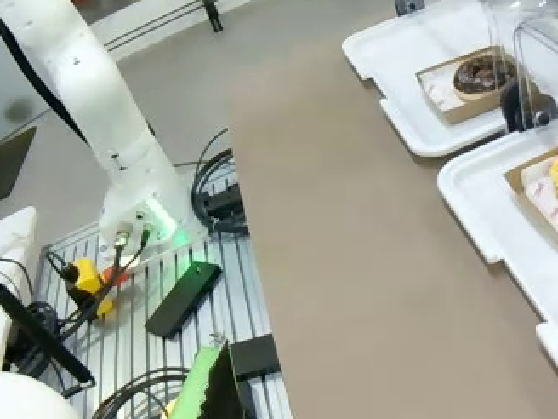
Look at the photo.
Question: please estimate depth for the point at (363, 242)
In mm, please.
Answer: approximately 727 millimeters

Question: please estimate depth for the point at (487, 258)
In mm, please.
Answer: approximately 595 millimeters

Question: please estimate depth for the point at (7, 189)
In mm, please.
Answer: approximately 3693 millimeters

Question: please estimate depth for the point at (371, 344)
In mm, please.
Answer: approximately 609 millimeters

